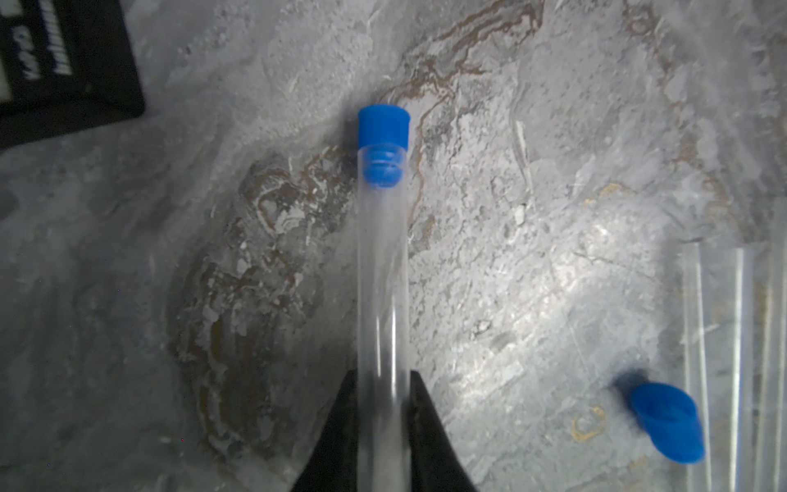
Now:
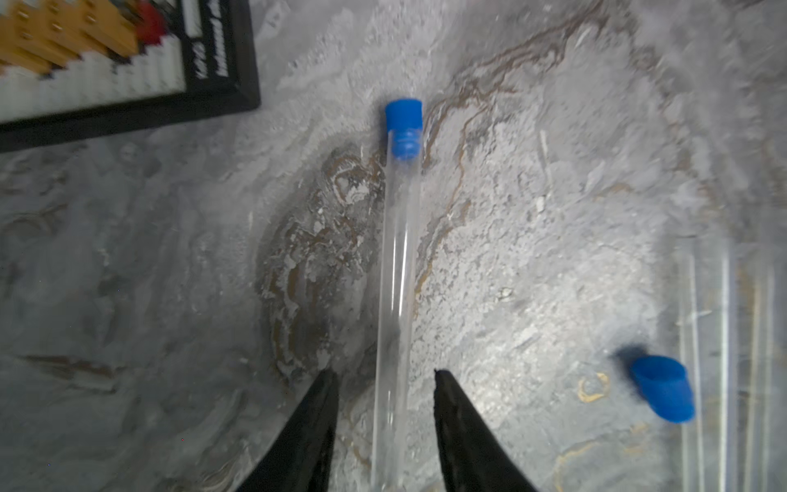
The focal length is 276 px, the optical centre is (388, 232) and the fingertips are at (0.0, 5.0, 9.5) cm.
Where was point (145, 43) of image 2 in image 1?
out of view
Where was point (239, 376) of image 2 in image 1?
[162, 459]
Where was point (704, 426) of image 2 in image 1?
[712, 452]
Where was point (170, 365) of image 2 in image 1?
[70, 457]
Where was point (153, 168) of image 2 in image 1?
[8, 206]
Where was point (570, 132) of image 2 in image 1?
[552, 121]
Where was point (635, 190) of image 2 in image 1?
[632, 188]
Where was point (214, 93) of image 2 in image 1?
[55, 101]
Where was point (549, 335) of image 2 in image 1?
[536, 370]
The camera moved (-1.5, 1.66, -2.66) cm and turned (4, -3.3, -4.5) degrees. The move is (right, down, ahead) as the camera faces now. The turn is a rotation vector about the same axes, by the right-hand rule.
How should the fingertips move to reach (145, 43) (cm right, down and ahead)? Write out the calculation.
Match in image 1: out of view, so can't triangulate
Depth ≈ 11.2 cm
Right of the camera ≈ -9.9 cm
Down from the camera ≈ -7.2 cm
Offset = (right, down, depth) - fingertips = (-9.9, -7.2, 11.2) - (0.0, 5.0, 9.5) = (-9.9, -12.2, 1.7) cm
Between the fingers? no
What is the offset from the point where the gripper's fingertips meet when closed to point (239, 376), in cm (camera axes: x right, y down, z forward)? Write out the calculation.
Match in image 1: (162, 459)
Lens distortion: small
With the camera's turn undone = (162, 459) rotated by (-4, 3.3, 4.5) degrees = (158, 463)
Shift in y = 463 - 376 = 87 px
Pixels from centre = 463 - 232 = 231 px
Depth = (focal length * move down - pixels from centre * move ahead) / shift = (276 * 1.66 - 231 * (-2.66)) / 87 = (458.16 - (-614.46)) / 87 = 1072.62 / 87 = 12.3 cm
Right of the camera ≈ -6.6 cm
Down from the camera ≈ 6.0 cm
Offset = (right, down, depth) - fingertips = (-6.6, 6.0, 12.3) - (0.0, 5.0, 9.5) = (-6.6, 1.0, 2.8) cm
Between the fingers? no
